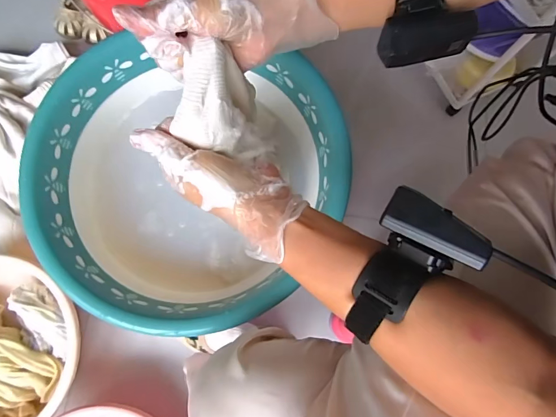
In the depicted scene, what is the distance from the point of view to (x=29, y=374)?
0.64m

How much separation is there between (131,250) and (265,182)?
288 mm

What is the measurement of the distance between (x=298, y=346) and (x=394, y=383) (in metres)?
0.10

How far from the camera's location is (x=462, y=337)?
0.702 ft

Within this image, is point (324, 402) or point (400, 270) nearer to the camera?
point (400, 270)

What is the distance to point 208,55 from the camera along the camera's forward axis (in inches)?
10.40

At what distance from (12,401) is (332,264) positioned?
70.2cm

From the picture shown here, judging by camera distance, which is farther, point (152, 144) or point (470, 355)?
point (152, 144)

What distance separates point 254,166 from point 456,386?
195 mm

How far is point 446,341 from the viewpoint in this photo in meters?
0.21

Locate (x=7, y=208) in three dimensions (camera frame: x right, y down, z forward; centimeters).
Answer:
(-56.7, -0.1, 75.0)

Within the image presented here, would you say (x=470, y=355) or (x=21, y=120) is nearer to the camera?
(x=470, y=355)

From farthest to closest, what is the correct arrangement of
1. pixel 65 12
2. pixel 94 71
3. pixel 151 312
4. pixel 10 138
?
pixel 65 12 > pixel 10 138 > pixel 94 71 > pixel 151 312

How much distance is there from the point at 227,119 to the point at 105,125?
308mm

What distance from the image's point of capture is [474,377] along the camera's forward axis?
0.20 meters

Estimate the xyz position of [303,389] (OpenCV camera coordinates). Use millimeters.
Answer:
(19, 139, 283)

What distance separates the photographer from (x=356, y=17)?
300 millimetres

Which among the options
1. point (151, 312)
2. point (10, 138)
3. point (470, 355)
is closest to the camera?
point (470, 355)

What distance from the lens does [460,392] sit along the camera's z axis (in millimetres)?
211

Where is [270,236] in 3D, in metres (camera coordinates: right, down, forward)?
(-0.005, 0.020, 0.258)

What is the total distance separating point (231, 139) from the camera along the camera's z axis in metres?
0.28

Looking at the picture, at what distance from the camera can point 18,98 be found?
0.76m

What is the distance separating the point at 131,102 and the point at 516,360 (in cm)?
51.7
